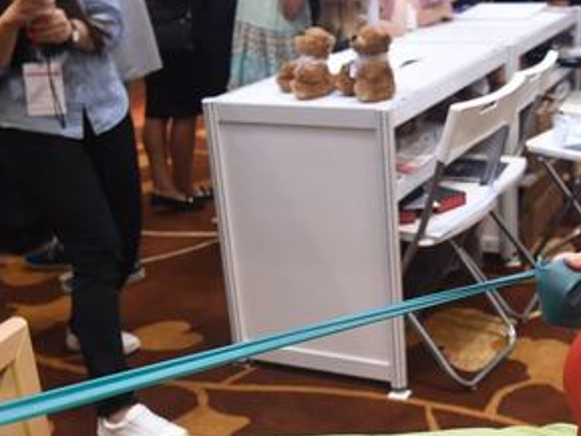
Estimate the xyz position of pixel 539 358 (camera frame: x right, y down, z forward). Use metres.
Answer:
(0.81, 0.46, 3.01)

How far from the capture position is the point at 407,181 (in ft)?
9.23

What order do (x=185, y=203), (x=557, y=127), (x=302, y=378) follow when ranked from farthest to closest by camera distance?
(x=185, y=203), (x=557, y=127), (x=302, y=378)

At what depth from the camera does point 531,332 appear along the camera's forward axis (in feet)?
10.5

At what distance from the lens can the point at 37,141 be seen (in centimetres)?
251

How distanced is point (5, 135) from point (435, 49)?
1.62 m

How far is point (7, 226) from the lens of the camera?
411 centimetres

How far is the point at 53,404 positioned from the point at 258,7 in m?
2.67

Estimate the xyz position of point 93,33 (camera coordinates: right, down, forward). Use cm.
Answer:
(-50, -47, 253)

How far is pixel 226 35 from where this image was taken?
4.36 m

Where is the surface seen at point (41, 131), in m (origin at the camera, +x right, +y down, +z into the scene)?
(-0.62, -0.22, 2.49)

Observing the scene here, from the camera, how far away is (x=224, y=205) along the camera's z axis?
2919 mm

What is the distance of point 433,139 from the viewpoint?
3.19 metres

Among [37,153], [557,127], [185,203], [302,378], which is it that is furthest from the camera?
[185,203]

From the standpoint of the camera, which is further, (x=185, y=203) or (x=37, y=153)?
(x=185, y=203)

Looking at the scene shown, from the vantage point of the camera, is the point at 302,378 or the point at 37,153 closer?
the point at 37,153

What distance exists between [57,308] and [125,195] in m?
1.06

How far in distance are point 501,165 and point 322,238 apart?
829 millimetres

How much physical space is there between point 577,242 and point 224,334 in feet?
5.18

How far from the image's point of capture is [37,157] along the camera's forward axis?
252 centimetres

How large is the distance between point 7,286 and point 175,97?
1096mm

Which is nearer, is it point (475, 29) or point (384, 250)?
point (384, 250)

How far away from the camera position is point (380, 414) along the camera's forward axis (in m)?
2.76
